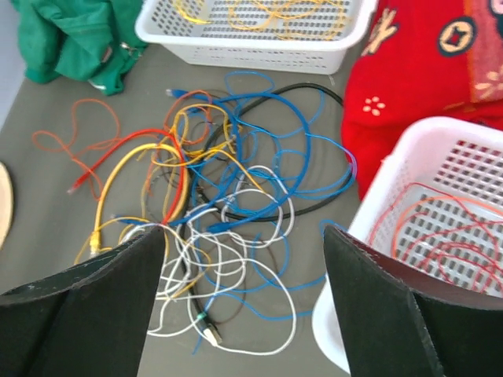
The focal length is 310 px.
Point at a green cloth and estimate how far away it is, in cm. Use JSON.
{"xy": [77, 39], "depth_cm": 51.6}
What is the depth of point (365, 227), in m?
0.302
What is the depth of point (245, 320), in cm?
40.1
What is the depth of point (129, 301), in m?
0.104
